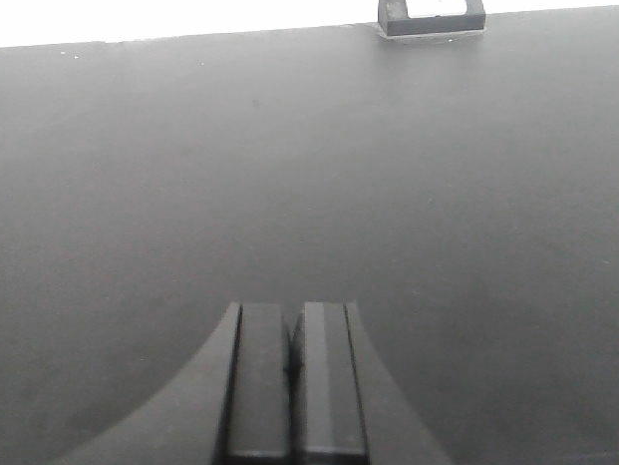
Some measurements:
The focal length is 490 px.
> Point (x=488, y=112) vs point (x=240, y=203): is the first one farther from the camera?
Yes
> how far is point (x=17, y=311) from point (x=189, y=118) in real life
A rough figure will do.
~30 cm
> For this image, determine the depth of point (x=206, y=149). A rough figure will do.
It's about 48 cm away.
> Between point (x=206, y=149) and point (x=240, y=203), what's the distance? A rough figure will do.
It's about 12 cm.
> How far does point (x=189, y=118) lie from the point of view of this shot? A rough figure will do.
Around 55 cm.
> Depth estimate for point (x=17, y=311), please. A rough figure will do.
Approximately 32 cm.
> From where this photo was taken, how far away is point (x=290, y=124)? A rough figure will do.
It's about 52 cm away.
> What distance separates point (x=78, y=402) from the camera? A rough figure will do.
Maybe 27 cm.
